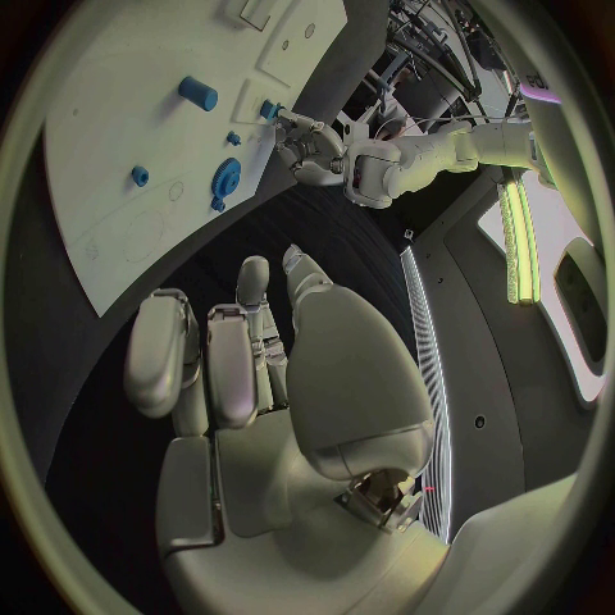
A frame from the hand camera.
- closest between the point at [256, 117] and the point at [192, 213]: The point at [256, 117]
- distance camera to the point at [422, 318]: 1.64 meters
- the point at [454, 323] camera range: 1.25 meters
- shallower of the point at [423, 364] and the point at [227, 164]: The point at [227, 164]
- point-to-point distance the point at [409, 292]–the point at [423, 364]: 0.97 meters
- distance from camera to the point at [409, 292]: 2.04 meters
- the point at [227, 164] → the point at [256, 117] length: 0.07 meters
